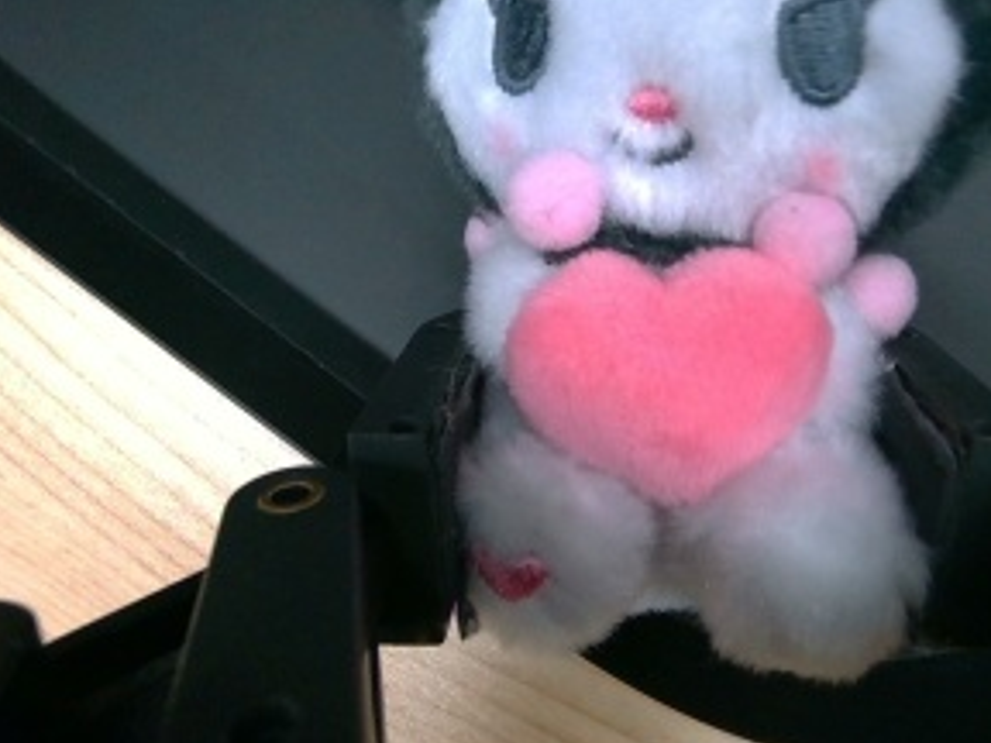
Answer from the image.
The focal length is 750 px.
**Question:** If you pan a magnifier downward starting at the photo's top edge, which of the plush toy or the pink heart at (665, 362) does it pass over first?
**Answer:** the plush toy

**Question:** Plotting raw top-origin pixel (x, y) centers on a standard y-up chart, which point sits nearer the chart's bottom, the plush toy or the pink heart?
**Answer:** the plush toy

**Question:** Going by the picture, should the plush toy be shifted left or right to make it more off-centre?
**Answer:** right

